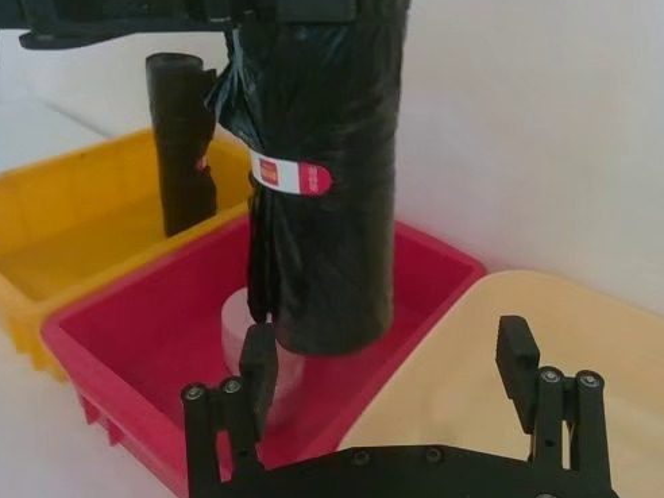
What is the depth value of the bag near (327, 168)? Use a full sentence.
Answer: From the viewpoint of this photo, the bag near (327, 168) is 16.5 cm away.
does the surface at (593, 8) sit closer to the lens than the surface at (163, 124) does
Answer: yes
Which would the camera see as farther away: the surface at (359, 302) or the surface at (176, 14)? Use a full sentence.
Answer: Of the surface at (359, 302) and the surface at (176, 14), the camera is farther from the surface at (359, 302).
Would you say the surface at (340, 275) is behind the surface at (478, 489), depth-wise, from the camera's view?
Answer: yes
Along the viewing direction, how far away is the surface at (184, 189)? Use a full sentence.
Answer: The depth of the surface at (184, 189) is 44.6 cm.
